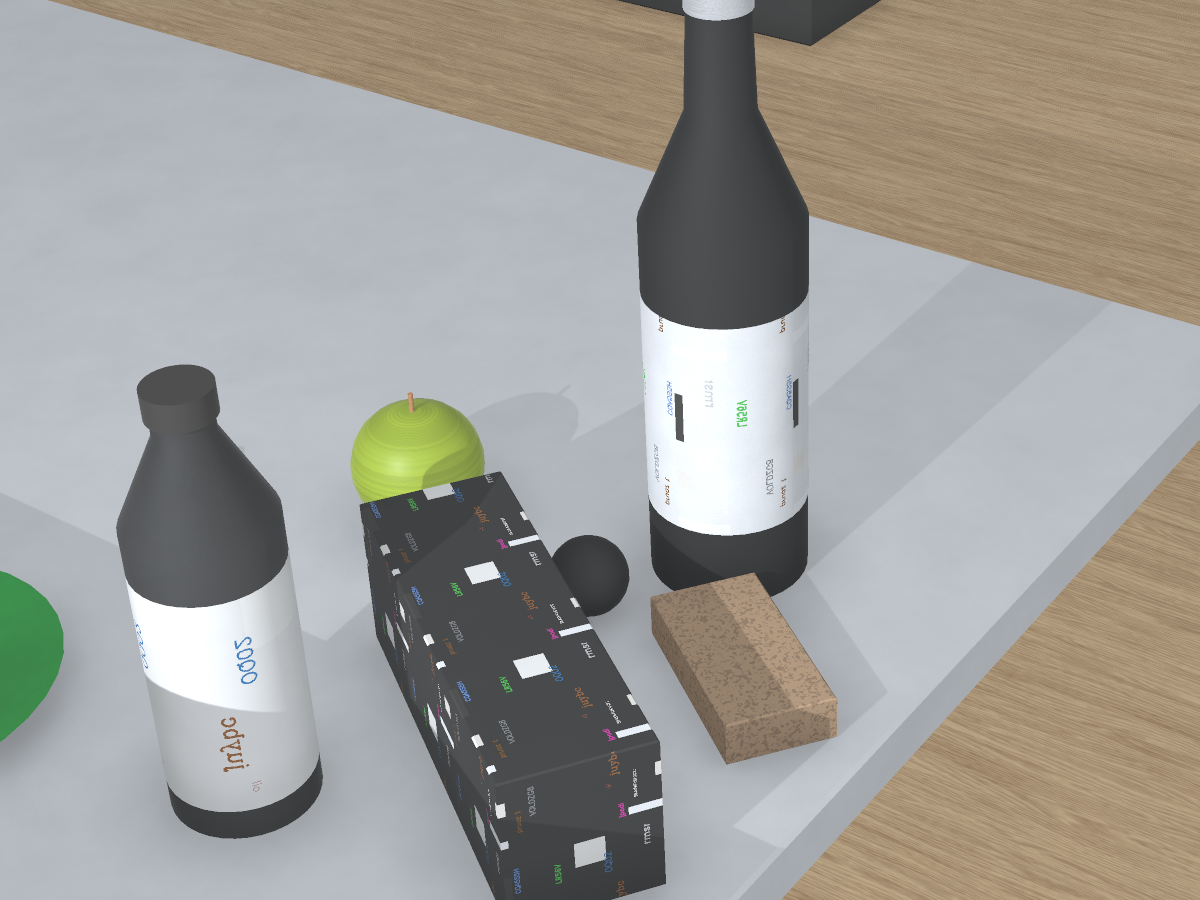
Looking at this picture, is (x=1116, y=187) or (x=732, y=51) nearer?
(x=732, y=51)

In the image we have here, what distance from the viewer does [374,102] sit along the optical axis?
61.60 inches

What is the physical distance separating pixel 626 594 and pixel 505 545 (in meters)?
0.11

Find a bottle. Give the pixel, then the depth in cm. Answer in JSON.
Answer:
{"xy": [725, 326], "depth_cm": 98.6}

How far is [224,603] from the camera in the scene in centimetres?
88.5

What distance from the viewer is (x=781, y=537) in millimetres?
1057

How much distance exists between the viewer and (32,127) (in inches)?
61.29

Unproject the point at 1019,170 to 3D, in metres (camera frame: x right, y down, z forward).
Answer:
(0.550, -0.366, 2.965)

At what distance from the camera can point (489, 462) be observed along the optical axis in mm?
1180

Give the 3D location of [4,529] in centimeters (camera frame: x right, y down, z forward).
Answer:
(-30.2, 4.0, 115.0)

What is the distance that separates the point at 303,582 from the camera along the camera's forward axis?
3.607 ft

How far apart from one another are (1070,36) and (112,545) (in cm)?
246.5

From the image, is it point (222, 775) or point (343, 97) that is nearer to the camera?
point (222, 775)

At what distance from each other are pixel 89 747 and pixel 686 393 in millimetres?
308

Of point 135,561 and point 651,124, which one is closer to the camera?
point 135,561

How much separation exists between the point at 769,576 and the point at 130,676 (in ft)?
0.99

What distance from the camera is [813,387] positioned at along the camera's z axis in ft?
4.03

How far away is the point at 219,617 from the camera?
887 millimetres
